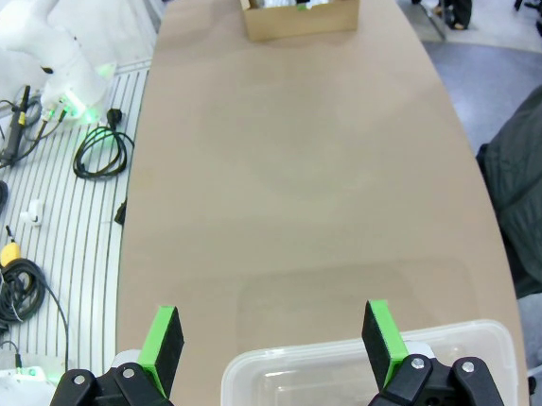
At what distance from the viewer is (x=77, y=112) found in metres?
0.807

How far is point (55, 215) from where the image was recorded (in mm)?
709

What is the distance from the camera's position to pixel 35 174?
77.3 cm

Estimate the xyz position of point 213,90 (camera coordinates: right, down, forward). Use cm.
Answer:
(-11.0, -21.8, 63.6)

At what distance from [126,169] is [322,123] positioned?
1.489 feet

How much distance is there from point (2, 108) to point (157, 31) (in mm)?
1297

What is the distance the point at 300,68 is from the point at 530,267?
0.595 meters

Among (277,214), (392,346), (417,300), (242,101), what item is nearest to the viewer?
(392,346)

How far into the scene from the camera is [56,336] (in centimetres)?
57.8

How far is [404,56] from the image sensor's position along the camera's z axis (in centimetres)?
64.1

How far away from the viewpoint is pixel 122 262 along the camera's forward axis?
0.500m

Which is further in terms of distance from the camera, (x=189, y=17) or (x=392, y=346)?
(x=189, y=17)

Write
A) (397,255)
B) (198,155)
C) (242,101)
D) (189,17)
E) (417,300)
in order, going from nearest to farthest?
(417,300)
(397,255)
(198,155)
(242,101)
(189,17)

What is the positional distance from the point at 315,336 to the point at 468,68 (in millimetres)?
2116

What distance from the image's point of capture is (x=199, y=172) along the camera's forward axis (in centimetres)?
55.7

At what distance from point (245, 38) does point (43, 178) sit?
0.613 meters

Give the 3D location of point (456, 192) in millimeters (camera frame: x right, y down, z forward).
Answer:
(296, -19, 499)

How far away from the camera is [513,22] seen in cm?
207.9

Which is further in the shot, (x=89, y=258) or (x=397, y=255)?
(x=89, y=258)

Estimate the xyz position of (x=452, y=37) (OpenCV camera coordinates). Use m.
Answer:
(1.257, -1.160, 1.974)

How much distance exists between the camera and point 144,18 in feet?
5.869

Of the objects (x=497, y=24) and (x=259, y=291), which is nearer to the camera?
(x=259, y=291)

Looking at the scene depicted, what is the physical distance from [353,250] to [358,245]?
1.1 cm
